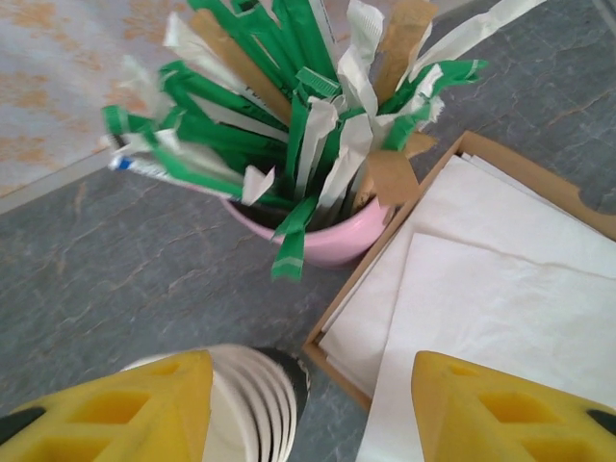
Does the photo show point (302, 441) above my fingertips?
no
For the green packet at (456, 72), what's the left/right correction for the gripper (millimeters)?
53 mm right
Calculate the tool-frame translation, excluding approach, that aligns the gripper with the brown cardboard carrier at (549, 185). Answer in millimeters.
177 mm right, then 21 mm down
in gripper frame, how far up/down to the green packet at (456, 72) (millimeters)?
64 mm up
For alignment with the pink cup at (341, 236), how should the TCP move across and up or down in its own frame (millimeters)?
16 mm right, then 23 mm down
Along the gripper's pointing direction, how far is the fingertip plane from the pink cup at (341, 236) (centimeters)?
11.7 cm
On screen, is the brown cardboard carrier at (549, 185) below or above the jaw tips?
above
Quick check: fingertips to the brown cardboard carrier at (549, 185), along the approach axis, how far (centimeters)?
19.7 cm
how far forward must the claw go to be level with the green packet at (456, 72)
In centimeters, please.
8.1 cm
